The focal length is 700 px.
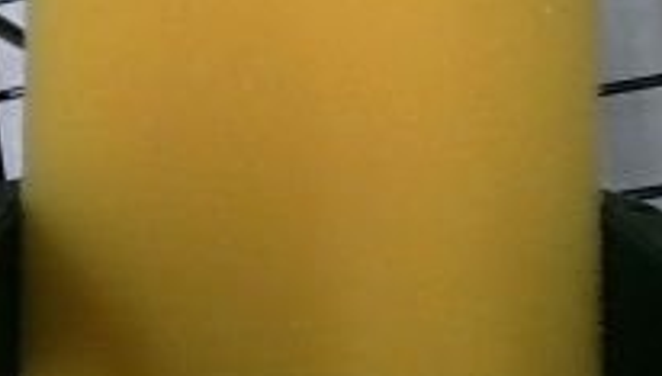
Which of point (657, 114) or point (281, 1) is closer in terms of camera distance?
point (281, 1)

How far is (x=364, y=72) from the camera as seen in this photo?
73mm

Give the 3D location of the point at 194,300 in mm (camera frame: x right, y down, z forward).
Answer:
(-15, 13, 77)

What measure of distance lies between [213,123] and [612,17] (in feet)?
0.343

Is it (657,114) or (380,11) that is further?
(657,114)

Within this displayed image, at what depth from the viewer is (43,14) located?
7.5 cm

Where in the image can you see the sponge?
(316, 149)

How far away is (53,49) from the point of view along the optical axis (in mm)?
75

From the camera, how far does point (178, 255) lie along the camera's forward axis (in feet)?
0.253

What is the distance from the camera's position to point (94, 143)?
0.251 ft

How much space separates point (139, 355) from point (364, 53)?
0.042 m

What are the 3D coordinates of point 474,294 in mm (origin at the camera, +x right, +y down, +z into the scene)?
(15, 11, 78)

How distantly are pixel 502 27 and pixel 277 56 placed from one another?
0.90 inches

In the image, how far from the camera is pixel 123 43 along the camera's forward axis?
7.6 cm

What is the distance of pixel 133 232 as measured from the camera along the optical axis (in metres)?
0.077

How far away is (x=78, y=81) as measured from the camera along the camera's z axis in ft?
0.249
